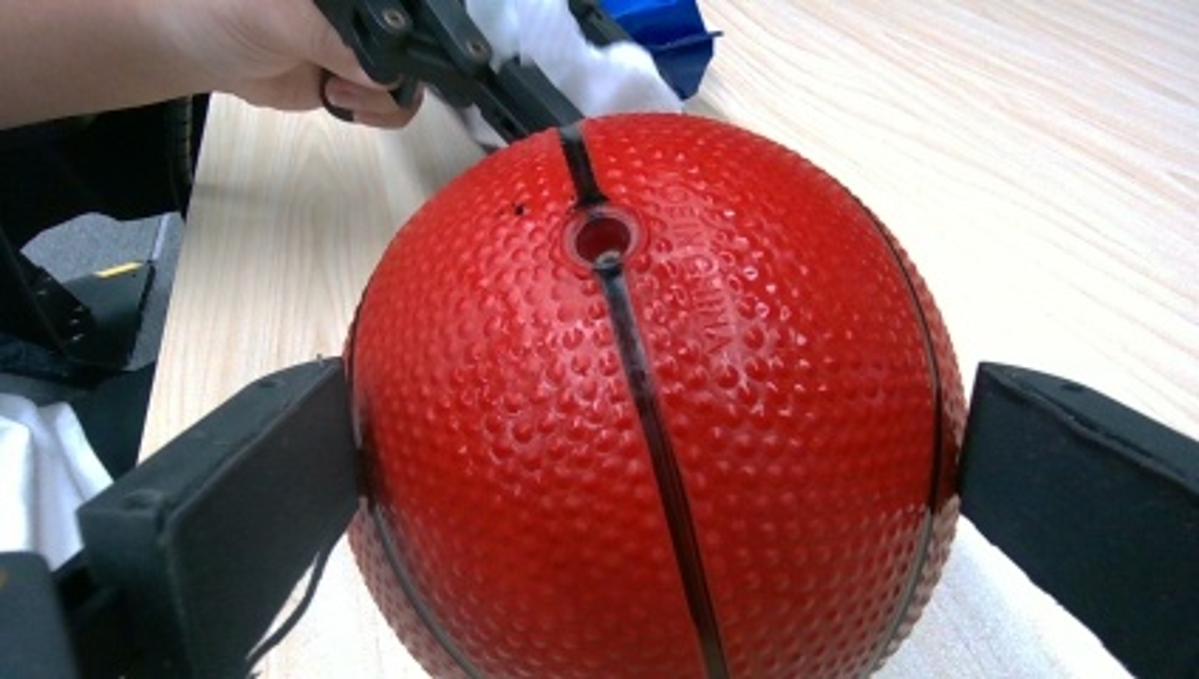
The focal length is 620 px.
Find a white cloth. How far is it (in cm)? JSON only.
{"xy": [52, 471], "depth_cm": 26.5}
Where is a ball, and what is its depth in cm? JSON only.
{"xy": [654, 383], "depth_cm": 7.0}
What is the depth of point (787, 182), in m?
0.084
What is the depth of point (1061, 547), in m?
0.071
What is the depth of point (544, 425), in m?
0.071
